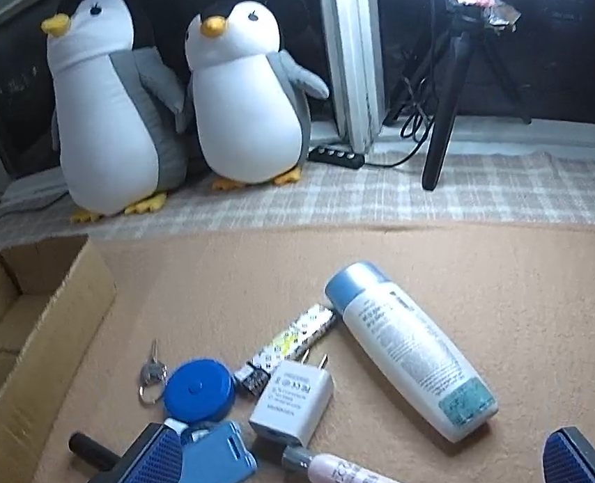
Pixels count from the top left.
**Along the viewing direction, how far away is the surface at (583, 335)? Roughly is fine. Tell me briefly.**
In camera coordinates, the surface at (583, 335) has a depth of 10 in.

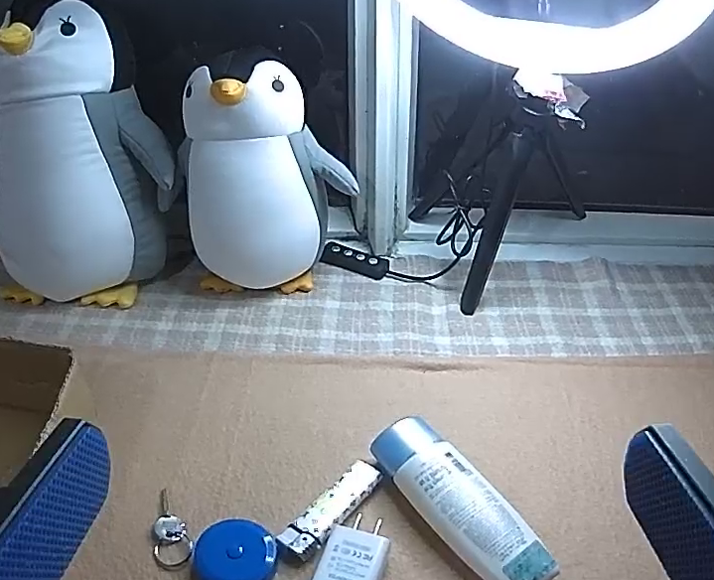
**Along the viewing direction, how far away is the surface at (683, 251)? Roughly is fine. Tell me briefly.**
In camera coordinates, the surface at (683, 251) has a depth of 24 in.

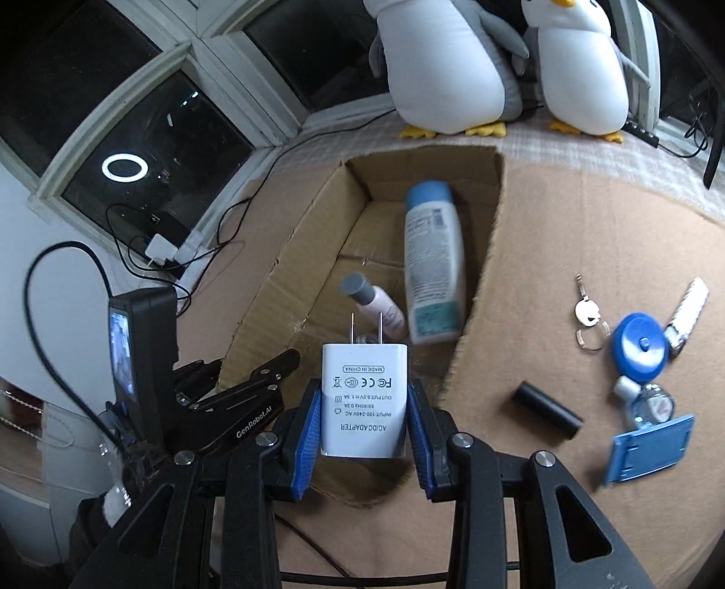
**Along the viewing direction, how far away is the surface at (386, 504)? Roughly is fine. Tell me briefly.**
In camera coordinates, the surface at (386, 504) has a depth of 7 in.

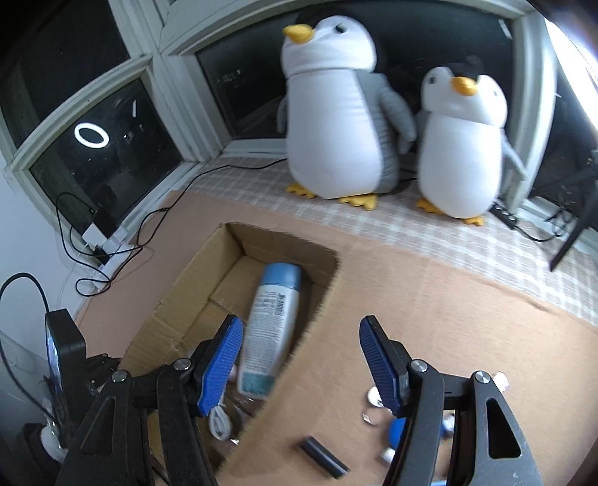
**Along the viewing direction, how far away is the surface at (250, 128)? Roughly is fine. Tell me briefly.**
In camera coordinates, the surface at (250, 128) has a depth of 20 in.

